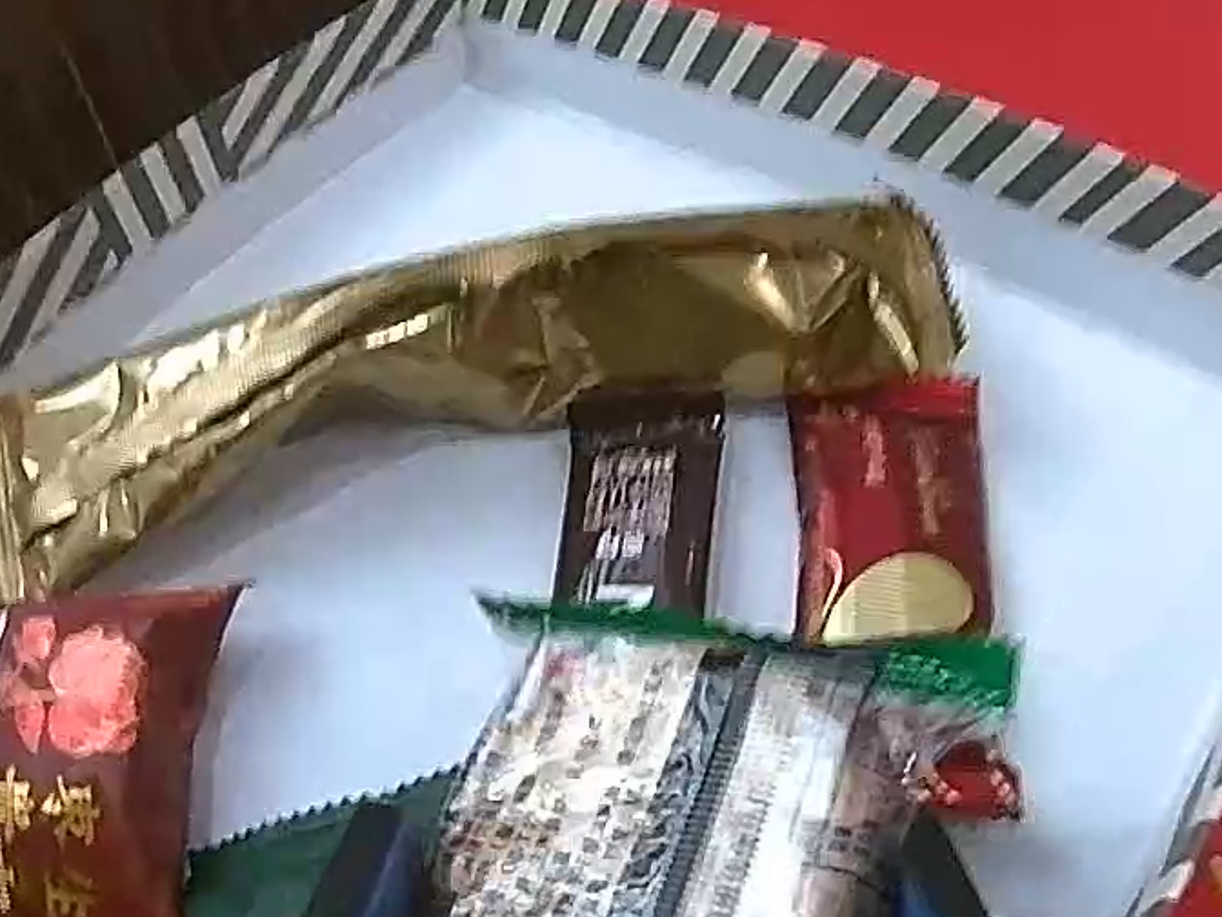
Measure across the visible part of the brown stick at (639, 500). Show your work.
Actual span ≈ 2.4 cm
Edge pixels: (567, 493), (717, 509)
Span in pixels = √((717 − 567)² + (509 − 493)²) = 151 px
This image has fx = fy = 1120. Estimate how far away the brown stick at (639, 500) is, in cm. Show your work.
Depth = focal length × actual span / span in pixels = 1120 × 2.4 / 151 = 17.8 cm
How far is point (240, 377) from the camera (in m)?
0.170
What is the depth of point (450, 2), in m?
0.250
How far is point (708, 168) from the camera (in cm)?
23.3
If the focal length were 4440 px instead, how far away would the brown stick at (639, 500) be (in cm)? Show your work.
Depth = focal length × actual span / span in pixels = 4440 × 2.4 / 151 = 70.6 cm
